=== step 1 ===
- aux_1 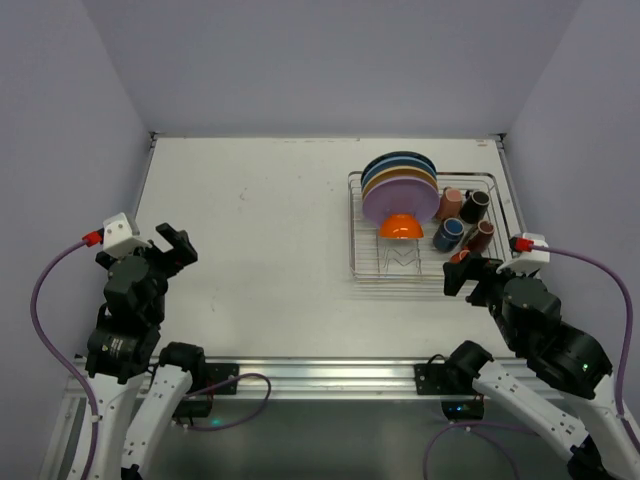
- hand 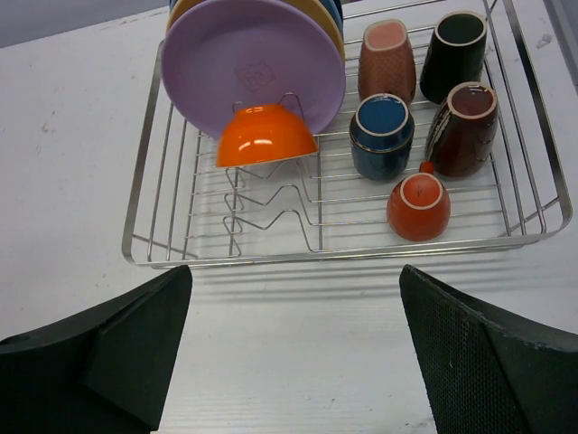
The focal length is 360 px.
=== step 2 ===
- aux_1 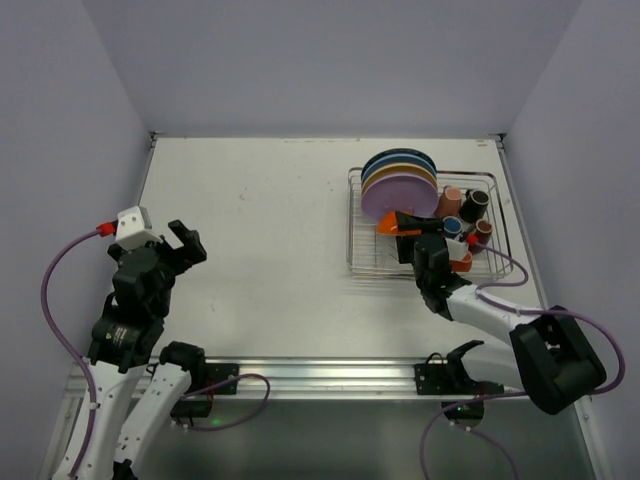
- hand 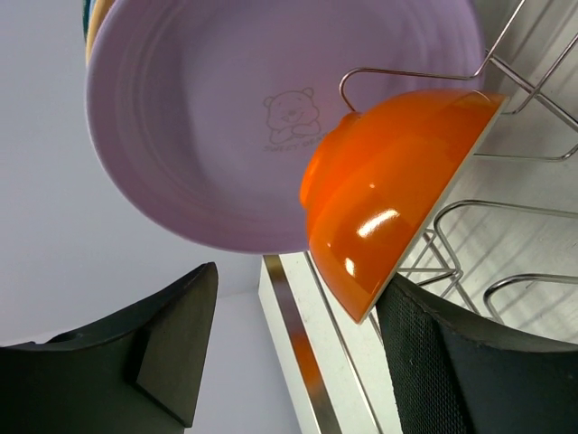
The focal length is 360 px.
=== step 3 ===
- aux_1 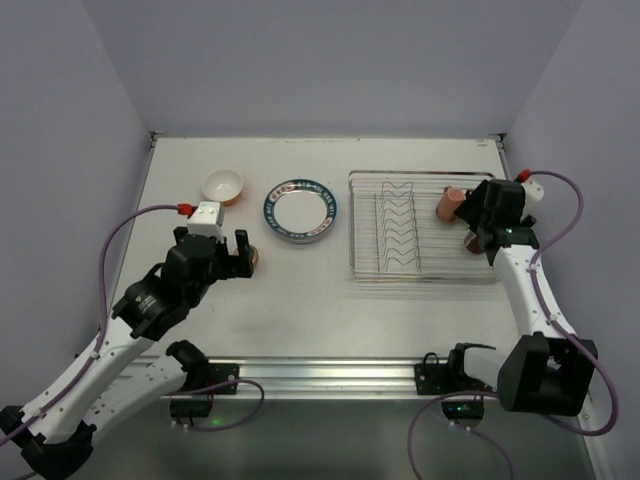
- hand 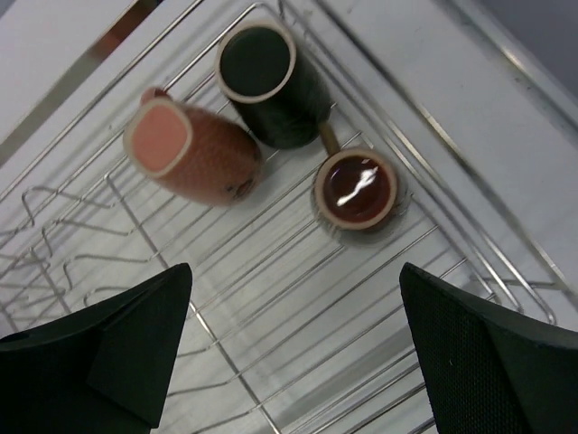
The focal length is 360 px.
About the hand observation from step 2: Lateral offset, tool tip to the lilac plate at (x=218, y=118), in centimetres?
3.9cm to the left or so.
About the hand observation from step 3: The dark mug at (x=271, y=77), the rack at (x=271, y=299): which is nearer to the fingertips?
It's the dark mug.
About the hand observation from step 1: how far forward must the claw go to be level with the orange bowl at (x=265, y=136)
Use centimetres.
Approx. 21.0cm.
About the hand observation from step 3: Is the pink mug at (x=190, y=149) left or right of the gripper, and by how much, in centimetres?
5.9cm to the left, approximately.
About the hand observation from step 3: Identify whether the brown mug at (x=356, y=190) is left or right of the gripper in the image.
Right, no doubt.
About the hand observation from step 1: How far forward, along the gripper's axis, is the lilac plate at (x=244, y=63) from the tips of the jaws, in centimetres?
Roughly 29.0cm.
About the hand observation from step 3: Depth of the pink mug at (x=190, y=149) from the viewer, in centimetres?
I'd say 20.0cm.
